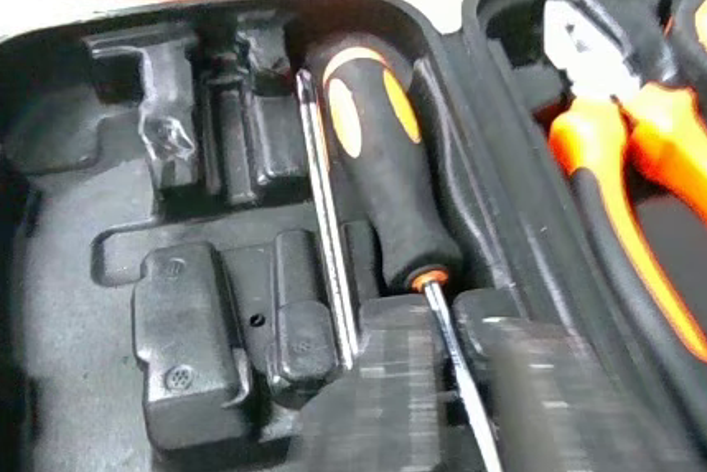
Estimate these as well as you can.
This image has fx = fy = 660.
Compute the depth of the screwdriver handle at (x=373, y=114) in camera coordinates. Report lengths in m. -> 0.18
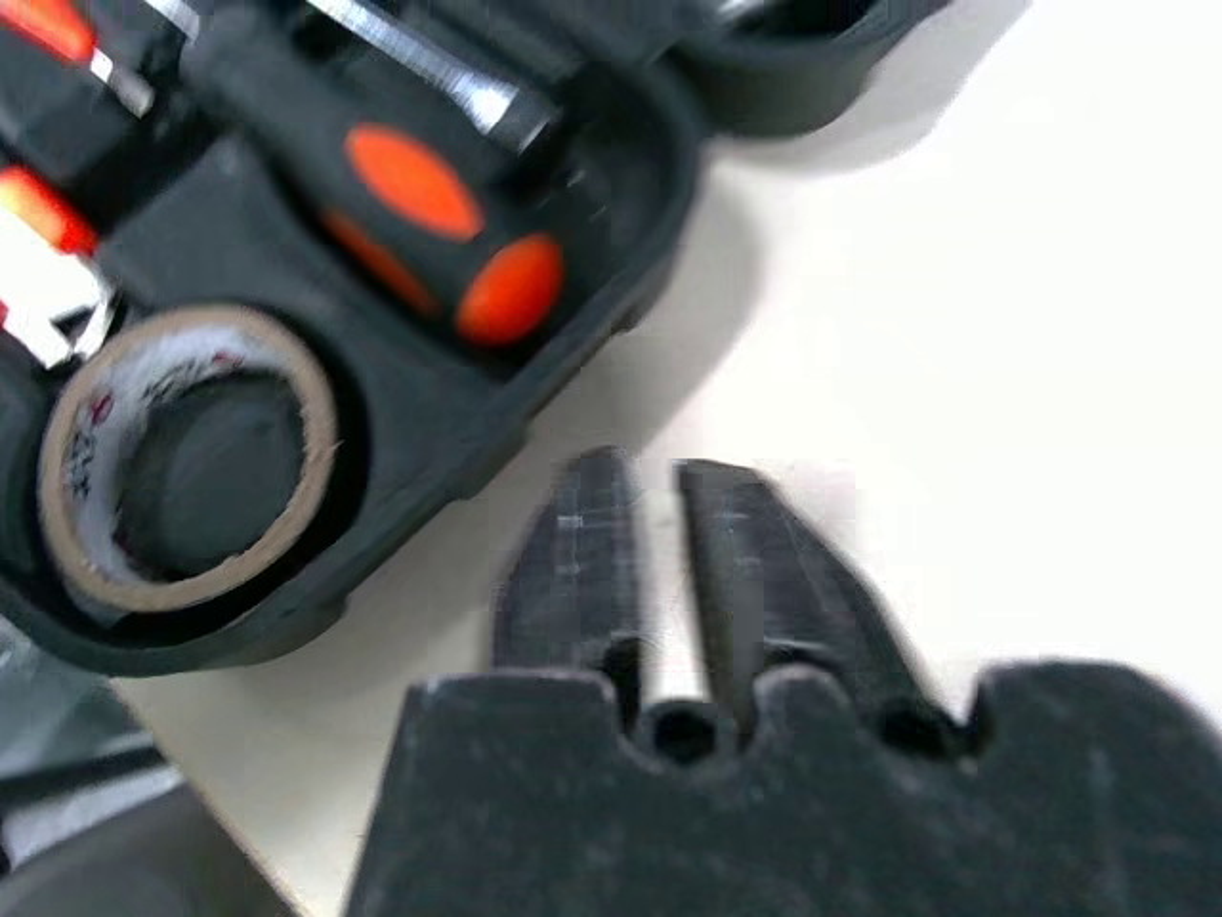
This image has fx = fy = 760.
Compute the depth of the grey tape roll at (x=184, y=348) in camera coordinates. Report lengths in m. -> 0.14
